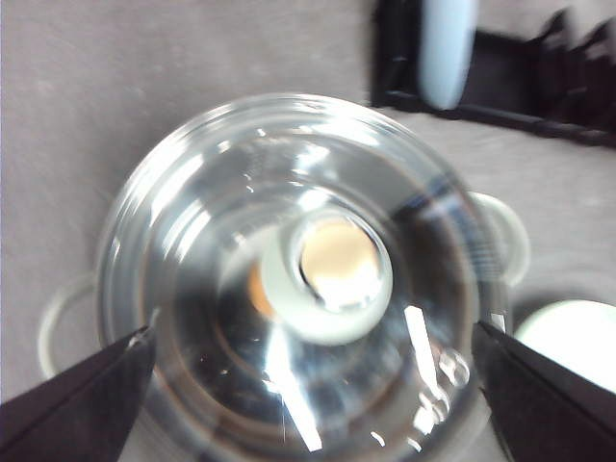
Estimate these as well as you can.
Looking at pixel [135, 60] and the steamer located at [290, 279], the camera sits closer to the steamer located at [290, 279].
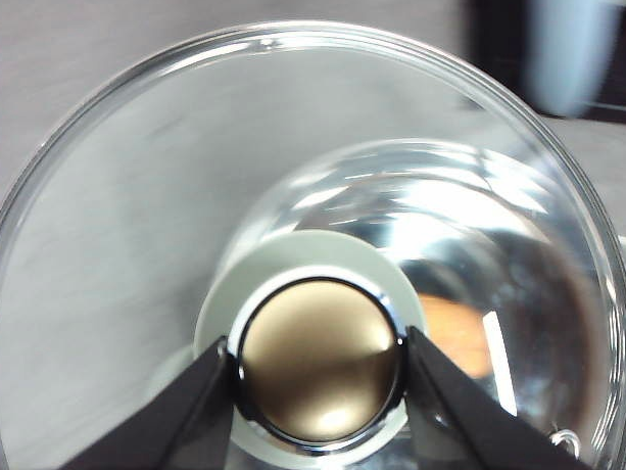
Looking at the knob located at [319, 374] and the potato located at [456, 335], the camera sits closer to the knob.
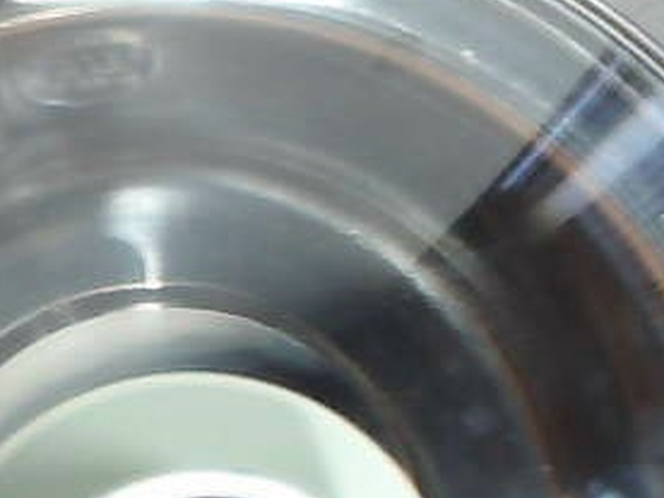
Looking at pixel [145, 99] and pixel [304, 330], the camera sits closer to pixel [145, 99].
